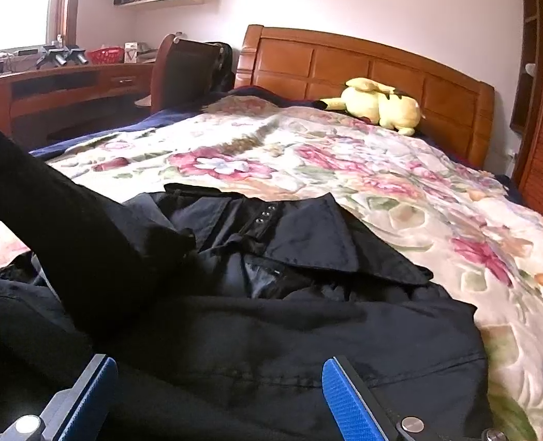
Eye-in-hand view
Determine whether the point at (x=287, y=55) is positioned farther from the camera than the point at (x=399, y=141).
yes
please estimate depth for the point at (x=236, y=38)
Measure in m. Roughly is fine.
roughly 1.8 meters
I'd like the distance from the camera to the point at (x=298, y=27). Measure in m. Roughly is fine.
roughly 1.7 meters
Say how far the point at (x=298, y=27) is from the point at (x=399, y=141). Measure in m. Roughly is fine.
roughly 1.0 meters
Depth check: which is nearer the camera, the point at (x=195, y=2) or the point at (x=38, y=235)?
the point at (x=38, y=235)
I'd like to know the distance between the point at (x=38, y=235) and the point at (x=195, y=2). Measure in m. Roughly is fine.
roughly 2.1 meters
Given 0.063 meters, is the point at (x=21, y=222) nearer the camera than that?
no
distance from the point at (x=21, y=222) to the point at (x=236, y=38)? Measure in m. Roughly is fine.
roughly 2.0 meters
